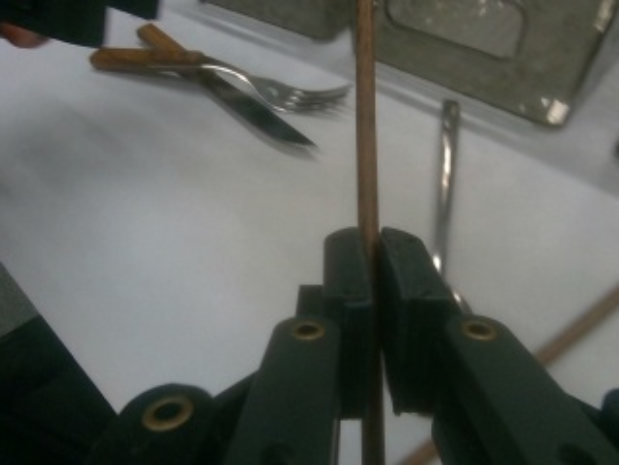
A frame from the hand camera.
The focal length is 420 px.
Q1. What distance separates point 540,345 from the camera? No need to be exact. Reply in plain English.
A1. Looks like 16 centimetres.

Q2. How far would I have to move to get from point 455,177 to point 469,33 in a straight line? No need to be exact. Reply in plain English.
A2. About 8 centimetres, straight-line.

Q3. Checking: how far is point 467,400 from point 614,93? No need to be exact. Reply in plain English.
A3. Best guess: 27 centimetres.

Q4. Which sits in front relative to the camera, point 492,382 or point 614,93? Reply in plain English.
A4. That would be point 492,382.

